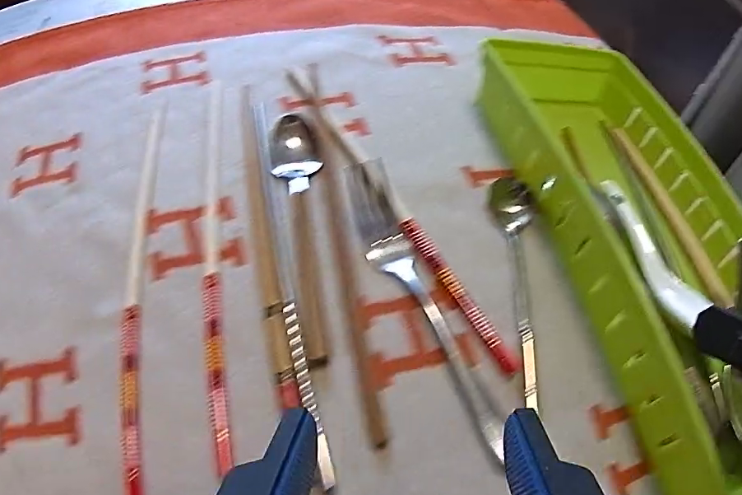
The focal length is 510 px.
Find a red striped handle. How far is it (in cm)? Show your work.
Position in the image: (481, 325)
Edge pixels: (405, 218), (515, 373)
Apparent span = sqrt((515 - 405)^2 + (373 - 218)^2) = 190 px
True span: about 9.2 cm
Depth = focal length * true span / apparent span = 510 * 9.2 / 190 = 24.7 cm
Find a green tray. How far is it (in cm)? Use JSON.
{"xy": [540, 87], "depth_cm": 32.6}
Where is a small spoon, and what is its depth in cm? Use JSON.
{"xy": [509, 195], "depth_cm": 26.5}
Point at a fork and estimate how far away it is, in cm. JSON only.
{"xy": [390, 251], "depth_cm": 24.3}
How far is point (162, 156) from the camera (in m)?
0.255
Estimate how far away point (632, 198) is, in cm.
29.7
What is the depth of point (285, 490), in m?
0.090
